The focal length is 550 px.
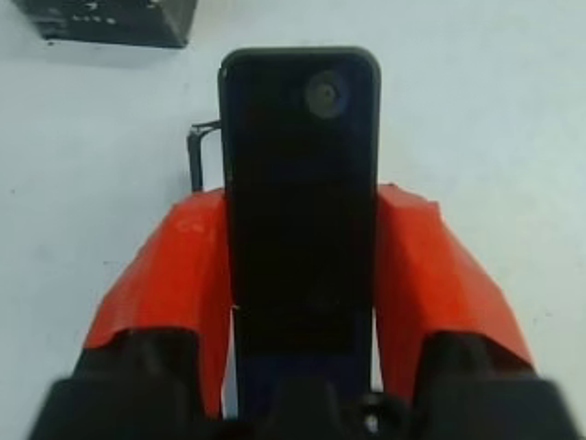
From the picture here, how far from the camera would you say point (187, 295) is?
0.080 m

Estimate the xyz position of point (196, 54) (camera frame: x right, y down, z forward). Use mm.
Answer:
(-32, -55, 186)

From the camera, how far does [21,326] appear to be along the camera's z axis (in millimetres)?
162

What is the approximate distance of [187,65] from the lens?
185mm

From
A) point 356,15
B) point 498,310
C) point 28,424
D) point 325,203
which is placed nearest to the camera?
point 498,310

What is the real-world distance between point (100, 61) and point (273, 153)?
11.3 centimetres

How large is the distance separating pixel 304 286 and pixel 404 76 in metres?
0.091

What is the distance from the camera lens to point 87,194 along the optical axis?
17.4 cm

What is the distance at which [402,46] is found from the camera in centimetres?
17.8

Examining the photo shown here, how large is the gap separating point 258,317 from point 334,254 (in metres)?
0.021

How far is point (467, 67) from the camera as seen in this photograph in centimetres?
17.3

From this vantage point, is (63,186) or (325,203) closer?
(325,203)

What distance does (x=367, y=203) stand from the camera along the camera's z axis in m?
0.107

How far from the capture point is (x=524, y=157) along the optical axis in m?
0.162

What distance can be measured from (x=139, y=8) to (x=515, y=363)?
150 mm

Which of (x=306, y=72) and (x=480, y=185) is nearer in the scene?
(x=306, y=72)

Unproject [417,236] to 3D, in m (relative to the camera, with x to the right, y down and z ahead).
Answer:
(0.021, 0.003, 0.094)

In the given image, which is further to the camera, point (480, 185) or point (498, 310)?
point (480, 185)

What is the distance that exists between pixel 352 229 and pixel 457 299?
0.033 m

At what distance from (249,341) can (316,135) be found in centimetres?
4.6

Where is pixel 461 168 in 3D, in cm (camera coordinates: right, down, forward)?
(5.0, -1.5, 16.3)

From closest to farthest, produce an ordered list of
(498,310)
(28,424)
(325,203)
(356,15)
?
(498,310) < (325,203) < (28,424) < (356,15)

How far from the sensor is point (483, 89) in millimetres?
170
